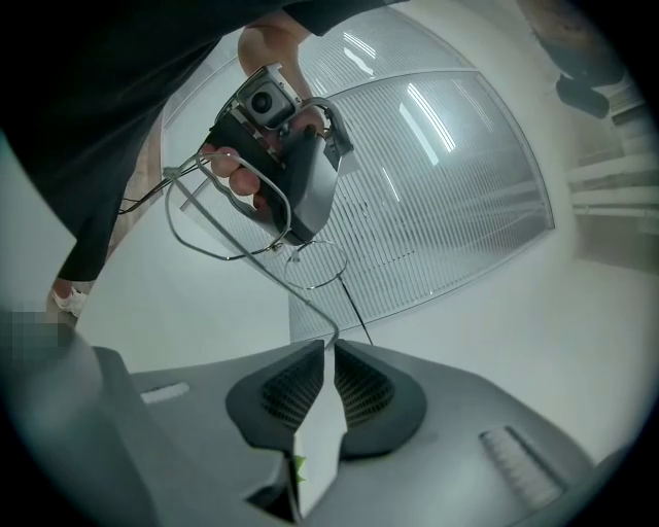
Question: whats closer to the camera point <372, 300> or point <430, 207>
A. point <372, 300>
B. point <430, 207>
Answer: B. point <430, 207>

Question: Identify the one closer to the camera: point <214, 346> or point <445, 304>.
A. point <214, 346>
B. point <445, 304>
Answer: A. point <214, 346>

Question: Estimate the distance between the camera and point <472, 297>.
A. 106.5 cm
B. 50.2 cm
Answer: B. 50.2 cm

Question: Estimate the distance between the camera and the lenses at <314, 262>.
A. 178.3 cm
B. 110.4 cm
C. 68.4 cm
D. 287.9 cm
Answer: C. 68.4 cm

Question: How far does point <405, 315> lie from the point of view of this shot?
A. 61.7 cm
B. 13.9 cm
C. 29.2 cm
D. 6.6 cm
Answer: A. 61.7 cm

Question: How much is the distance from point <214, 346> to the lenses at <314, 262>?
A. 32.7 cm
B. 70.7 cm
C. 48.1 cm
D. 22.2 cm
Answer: C. 48.1 cm

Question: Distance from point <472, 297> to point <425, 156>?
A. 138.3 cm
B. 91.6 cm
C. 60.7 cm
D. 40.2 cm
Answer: C. 60.7 cm

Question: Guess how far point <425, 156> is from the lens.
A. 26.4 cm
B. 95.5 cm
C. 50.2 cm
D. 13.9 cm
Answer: C. 50.2 cm

